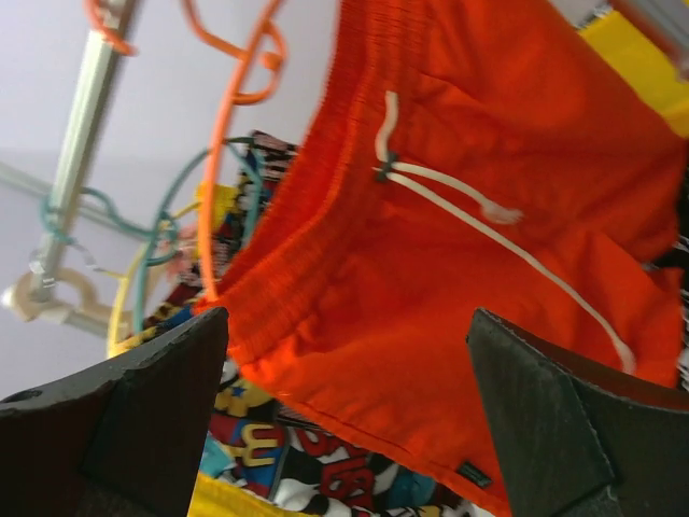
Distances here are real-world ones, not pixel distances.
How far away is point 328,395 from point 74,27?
2.724ft

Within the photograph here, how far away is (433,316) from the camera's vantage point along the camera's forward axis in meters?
0.335

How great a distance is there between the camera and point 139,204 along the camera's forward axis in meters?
1.057

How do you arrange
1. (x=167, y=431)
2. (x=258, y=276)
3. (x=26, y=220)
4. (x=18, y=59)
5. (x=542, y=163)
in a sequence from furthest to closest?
1. (x=26, y=220)
2. (x=18, y=59)
3. (x=542, y=163)
4. (x=258, y=276)
5. (x=167, y=431)

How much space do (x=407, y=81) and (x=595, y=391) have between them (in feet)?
0.922

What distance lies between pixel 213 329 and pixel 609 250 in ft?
1.299

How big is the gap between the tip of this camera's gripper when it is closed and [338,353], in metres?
0.142

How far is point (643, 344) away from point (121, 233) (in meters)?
1.132

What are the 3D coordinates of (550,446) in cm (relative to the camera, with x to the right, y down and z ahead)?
(4.2, 3.8, 8.7)

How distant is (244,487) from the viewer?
0.354m

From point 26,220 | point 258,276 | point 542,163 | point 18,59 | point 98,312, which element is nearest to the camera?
point 258,276

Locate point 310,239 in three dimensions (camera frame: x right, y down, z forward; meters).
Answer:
(-0.024, -0.015, 0.269)

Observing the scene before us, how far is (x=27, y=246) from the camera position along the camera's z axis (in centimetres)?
94.6

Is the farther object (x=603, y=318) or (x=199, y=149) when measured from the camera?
(x=199, y=149)

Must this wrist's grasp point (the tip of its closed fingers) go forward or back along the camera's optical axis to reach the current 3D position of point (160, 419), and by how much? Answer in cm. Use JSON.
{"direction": "back", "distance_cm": 5.1}

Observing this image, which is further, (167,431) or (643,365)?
(643,365)

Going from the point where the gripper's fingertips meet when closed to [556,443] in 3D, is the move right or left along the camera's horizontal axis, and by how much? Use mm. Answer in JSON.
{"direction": "right", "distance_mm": 44}

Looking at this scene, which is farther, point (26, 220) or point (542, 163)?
point (26, 220)

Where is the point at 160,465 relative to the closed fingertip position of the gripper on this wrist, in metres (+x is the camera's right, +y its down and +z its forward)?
(-0.042, 0.028, -0.051)

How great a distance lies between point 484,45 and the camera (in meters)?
0.331

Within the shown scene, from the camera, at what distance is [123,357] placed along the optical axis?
97 millimetres

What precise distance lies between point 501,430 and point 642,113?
42.5 centimetres

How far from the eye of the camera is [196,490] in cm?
36.9

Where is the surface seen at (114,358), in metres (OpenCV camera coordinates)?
(-0.055, 0.022, 0.098)

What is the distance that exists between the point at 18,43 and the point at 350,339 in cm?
88.6

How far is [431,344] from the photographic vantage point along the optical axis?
12.78 inches

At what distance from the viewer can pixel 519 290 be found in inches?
14.70
